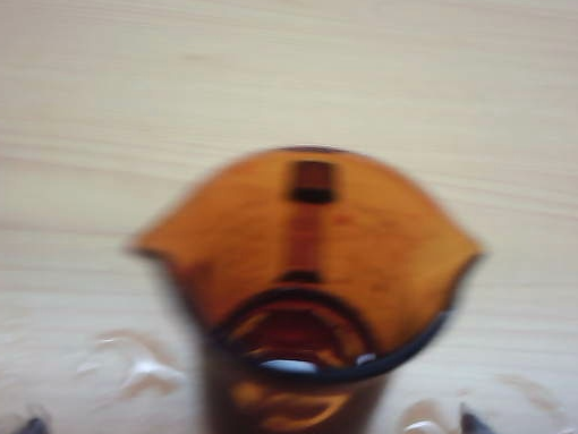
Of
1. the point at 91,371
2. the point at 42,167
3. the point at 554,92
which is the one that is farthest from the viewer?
the point at 554,92

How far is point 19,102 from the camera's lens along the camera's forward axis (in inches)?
9.18

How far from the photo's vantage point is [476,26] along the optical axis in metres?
0.317

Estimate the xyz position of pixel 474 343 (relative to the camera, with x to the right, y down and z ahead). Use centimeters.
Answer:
(5.8, 4.0, 16.0)

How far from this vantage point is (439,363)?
6.09 inches

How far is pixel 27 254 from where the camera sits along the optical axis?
0.572ft

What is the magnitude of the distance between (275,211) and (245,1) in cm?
23.1

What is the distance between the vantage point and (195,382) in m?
0.146

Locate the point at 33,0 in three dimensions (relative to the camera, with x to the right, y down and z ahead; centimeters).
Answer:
(-14.7, -12.4, 30.2)

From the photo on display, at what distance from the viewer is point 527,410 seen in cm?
14.6

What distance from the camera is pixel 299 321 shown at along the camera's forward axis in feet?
0.505

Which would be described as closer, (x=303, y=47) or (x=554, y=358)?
(x=554, y=358)

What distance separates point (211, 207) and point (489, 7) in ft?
0.973

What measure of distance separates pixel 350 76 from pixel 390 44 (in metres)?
0.045

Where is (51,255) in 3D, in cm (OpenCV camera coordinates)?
(-7.9, 1.3, 17.5)

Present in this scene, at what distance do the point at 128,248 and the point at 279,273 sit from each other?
6.1 centimetres

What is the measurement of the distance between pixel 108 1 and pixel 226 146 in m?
0.152

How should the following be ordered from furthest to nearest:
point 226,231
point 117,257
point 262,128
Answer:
point 262,128
point 117,257
point 226,231

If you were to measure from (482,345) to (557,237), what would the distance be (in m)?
0.063

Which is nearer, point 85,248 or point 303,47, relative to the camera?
point 85,248

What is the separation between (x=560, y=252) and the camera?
0.623ft

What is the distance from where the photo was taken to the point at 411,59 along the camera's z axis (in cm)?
28.3

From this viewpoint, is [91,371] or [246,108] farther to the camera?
[246,108]
